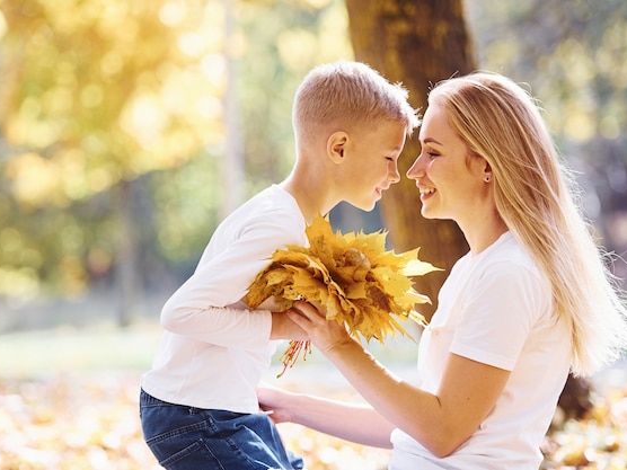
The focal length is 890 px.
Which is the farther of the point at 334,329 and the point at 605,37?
the point at 605,37

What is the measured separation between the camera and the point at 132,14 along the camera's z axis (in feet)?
36.8

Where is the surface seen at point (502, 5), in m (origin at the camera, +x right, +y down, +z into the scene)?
(4.04, -4.91, 18.96)

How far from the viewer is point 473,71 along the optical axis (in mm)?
4808

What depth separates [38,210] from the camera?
89.8 feet

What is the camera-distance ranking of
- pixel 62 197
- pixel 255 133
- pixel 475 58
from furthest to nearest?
pixel 255 133
pixel 62 197
pixel 475 58

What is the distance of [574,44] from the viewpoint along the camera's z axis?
16.8 meters

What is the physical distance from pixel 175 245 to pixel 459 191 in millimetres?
26179

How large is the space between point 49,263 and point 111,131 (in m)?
14.9

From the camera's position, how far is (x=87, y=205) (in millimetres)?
27614

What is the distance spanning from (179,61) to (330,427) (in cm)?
1015

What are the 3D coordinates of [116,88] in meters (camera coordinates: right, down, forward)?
(-2.82, -2.10, 12.73)

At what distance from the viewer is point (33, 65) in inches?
536

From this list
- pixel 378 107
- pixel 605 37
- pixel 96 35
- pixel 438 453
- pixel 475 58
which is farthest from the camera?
pixel 605 37

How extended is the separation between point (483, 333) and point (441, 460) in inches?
14.8

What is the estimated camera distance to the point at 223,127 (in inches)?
572

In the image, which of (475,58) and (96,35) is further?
(96,35)

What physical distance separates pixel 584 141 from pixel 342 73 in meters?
18.3

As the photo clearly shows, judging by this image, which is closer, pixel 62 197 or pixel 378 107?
pixel 378 107

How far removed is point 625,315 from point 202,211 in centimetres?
2568

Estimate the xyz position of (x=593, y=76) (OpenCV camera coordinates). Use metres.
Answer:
(5.42, -3.08, 17.18)

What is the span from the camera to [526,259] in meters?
2.41

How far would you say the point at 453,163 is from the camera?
2.64m
